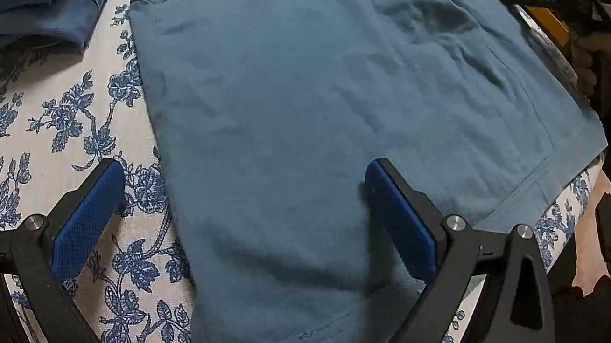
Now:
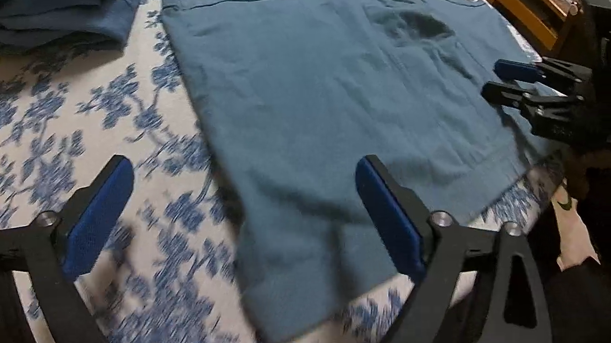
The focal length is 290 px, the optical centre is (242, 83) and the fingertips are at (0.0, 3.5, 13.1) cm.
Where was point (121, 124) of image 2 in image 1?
[71, 146]
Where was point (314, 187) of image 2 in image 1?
[296, 242]
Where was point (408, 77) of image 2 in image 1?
[424, 82]
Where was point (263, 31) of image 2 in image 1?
[246, 27]
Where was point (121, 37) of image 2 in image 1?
[78, 38]
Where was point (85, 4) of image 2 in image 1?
[33, 3]
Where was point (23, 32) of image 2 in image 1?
out of view
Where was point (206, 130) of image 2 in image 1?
[162, 159]
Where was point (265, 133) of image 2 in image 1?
[236, 164]
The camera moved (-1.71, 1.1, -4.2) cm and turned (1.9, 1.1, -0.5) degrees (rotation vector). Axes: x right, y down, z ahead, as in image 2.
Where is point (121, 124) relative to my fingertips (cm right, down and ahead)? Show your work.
In image 1: (71, 146)
Lens distortion: too large to triangulate
Depth by eye ~ 16.9 cm
Right of the camera ~ -7.6 cm
Down from the camera ~ 2.6 cm
From the fingertips = (right, down, depth) - fingertips = (-7.6, 2.6, 16.9) - (0.0, 3.5, 13.1) = (-7.6, -0.9, 3.8) cm
Between the fingers? no
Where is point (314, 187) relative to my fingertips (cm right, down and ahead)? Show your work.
In image 1: (296, 242)
Lens distortion: too large to triangulate
Depth by eye ~ 13.6 cm
Right of the camera ~ 3.6 cm
Down from the camera ~ 5.3 cm
From the fingertips = (right, down, depth) - fingertips = (3.6, 5.3, 13.6) - (0.0, 3.5, 13.1) = (3.6, 1.8, 0.5) cm
Between the fingers? no
